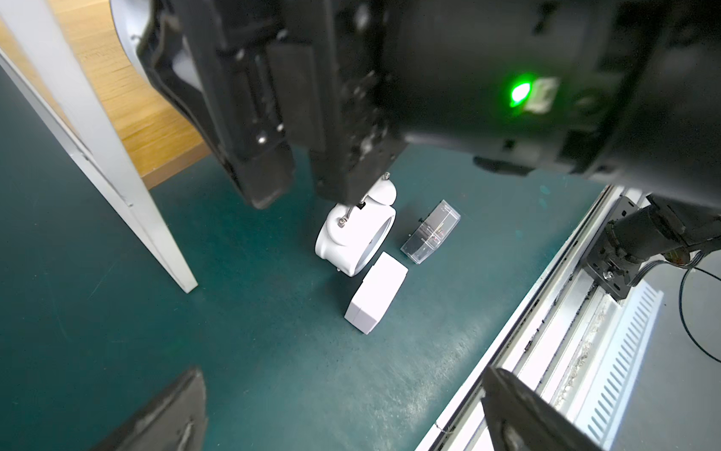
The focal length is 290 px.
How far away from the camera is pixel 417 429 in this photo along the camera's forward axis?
0.928 ft

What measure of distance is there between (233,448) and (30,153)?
0.341 metres

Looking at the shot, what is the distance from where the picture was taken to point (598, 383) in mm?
359

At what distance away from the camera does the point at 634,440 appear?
34.2cm

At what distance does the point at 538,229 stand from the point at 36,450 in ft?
1.915

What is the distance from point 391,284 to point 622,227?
1.298ft

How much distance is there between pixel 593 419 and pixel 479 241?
0.726 feet

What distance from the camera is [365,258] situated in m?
0.315

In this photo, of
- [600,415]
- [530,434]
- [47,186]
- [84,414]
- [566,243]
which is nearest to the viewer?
[530,434]

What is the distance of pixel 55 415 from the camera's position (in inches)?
8.28

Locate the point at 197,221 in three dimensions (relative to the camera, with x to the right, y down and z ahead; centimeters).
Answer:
(-17.6, -0.4, 30.1)

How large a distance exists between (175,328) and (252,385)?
0.087 metres

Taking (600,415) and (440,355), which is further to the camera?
(600,415)

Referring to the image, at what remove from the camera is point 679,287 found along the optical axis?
18.34 inches

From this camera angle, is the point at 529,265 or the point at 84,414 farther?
the point at 529,265

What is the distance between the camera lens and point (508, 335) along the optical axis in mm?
356

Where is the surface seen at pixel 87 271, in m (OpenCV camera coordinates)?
(-0.253, 0.040, 0.253)

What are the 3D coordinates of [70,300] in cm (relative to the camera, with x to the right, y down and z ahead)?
(-25.6, 6.2, 24.1)

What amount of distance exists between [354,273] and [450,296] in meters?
0.131

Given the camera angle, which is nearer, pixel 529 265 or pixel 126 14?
pixel 126 14

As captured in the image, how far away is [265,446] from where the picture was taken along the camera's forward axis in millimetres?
242

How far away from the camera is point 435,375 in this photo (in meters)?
0.310

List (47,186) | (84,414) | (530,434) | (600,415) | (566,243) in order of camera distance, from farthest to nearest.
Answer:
(566,243), (600,415), (47,186), (84,414), (530,434)
